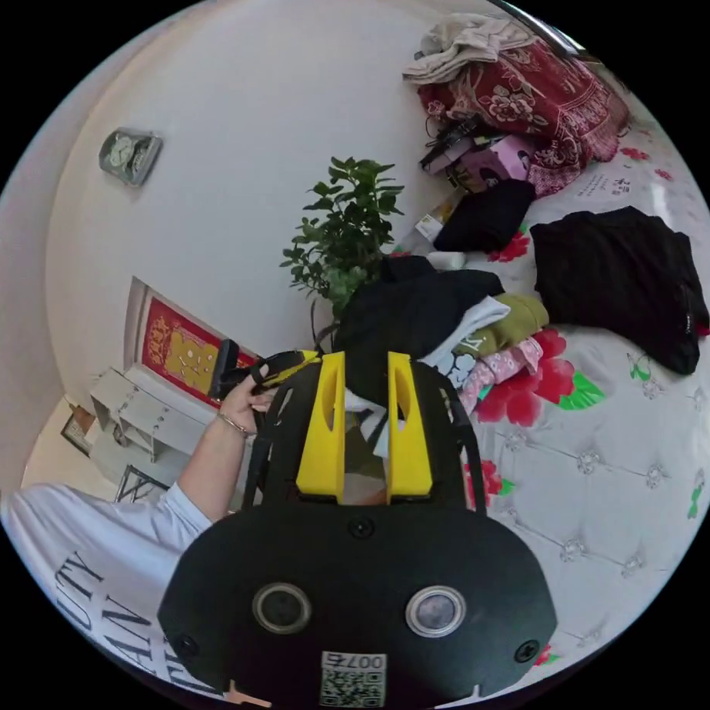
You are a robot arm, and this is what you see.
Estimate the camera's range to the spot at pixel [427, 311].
About 0.333 metres.

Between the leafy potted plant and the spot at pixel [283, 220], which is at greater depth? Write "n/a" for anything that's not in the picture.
The spot at pixel [283, 220].

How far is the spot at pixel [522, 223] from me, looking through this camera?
About 0.487 metres.

